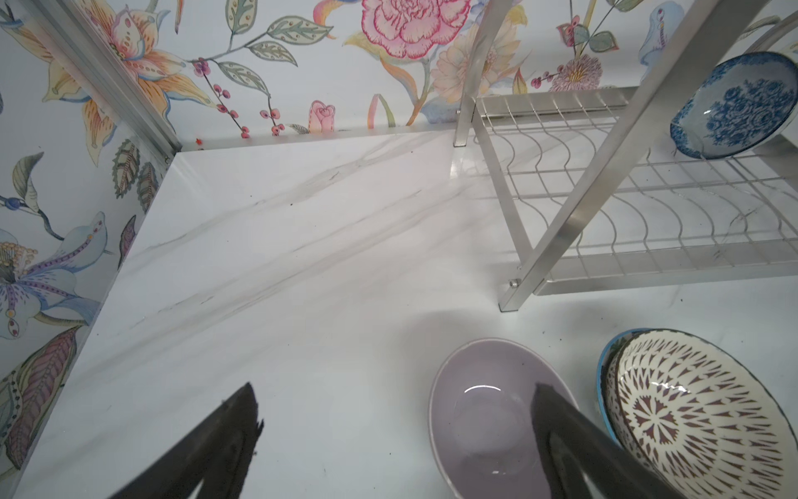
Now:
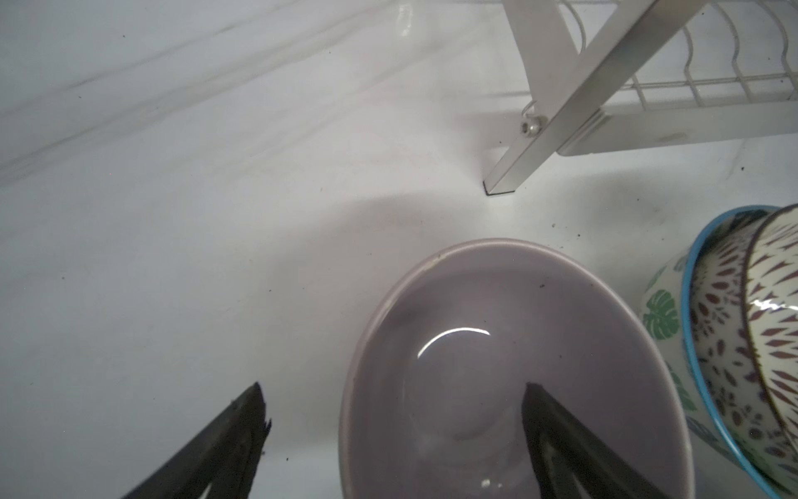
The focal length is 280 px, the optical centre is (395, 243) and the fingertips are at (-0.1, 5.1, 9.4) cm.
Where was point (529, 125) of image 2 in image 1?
[512, 283]
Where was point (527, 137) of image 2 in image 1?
[512, 287]
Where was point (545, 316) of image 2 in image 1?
[527, 382]
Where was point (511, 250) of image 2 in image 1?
[502, 344]
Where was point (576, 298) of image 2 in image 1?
[540, 374]
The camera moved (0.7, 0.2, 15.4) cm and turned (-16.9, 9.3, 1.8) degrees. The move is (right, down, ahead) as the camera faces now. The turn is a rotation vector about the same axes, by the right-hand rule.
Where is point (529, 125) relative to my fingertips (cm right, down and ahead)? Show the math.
Same point in image 1: (512, 283)
Lens distortion: small, but non-square pixels can throw off triangulation
Depth by eye: about 12.7 cm
Right of the camera: about 6.1 cm
Down from the camera: about -5.0 cm
From the fingertips = (right, down, depth) - fingertips = (6.1, -5.0, 12.7) - (-0.1, 5.1, 9.4) = (6.2, -10.1, 3.3) cm
Would closing now pinch that exact spot? no
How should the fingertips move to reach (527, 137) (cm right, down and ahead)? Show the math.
Same point in image 1: (512, 287)
Lens distortion: small
Without the rotation = (512, 287) rotated by (16.9, -9.3, -1.8) degrees = (461, 201)
Disparity in x = 461 - 527 = -66 px
Pixels from centre = 461 - 395 = 66 px
Depth = (focal length * move right - pixels from centre * move ahead) / disparity = (280 * 0.7 - 66 * 15.4) / (-66) = (196 - 1016.4) / (-66) = -820.4 / (-66) = 12.4 cm
Right of the camera: about 5.9 cm
Down from the camera: about -4.4 cm
From the fingertips = (right, down, depth) - fingertips = (5.9, -4.4, 12.4) - (-0.1, 5.1, 9.4) = (6.0, -9.5, 3.0) cm
Would closing now pinch that exact spot? no
